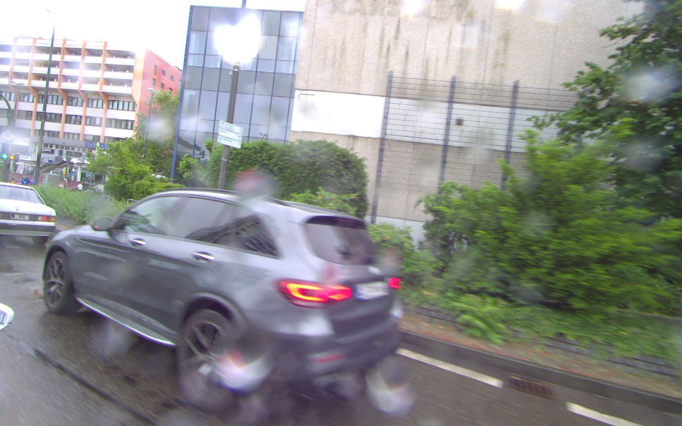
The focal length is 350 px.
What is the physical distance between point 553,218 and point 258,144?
11.1m

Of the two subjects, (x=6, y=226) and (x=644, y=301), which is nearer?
(x=644, y=301)

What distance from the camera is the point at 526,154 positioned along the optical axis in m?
5.69

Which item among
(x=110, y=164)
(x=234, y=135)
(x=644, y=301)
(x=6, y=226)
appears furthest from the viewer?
(x=110, y=164)

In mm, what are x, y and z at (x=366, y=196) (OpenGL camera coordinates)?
(825, 874, -12336)

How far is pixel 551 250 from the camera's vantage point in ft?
17.6

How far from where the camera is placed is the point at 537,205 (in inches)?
228

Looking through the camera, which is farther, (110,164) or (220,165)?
(110,164)

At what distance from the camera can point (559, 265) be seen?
17.8 ft

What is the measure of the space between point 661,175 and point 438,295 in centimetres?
766

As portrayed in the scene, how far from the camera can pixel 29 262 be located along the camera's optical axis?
7473 mm

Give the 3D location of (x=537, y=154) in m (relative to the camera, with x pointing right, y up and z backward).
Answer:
(3.01, 1.01, -5.41)

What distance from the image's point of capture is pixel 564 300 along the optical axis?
5417 millimetres

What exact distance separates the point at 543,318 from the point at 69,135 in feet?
313

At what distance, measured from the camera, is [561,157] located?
5.89 meters

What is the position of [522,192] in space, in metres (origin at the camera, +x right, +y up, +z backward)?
(3.14, 0.50, -6.10)

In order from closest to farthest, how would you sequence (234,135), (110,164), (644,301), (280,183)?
(644,301)
(234,135)
(280,183)
(110,164)

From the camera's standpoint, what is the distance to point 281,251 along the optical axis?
8.48ft

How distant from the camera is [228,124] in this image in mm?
10277

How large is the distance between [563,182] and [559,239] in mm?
863

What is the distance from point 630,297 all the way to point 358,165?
8.53m

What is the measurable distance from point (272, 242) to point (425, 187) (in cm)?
1187
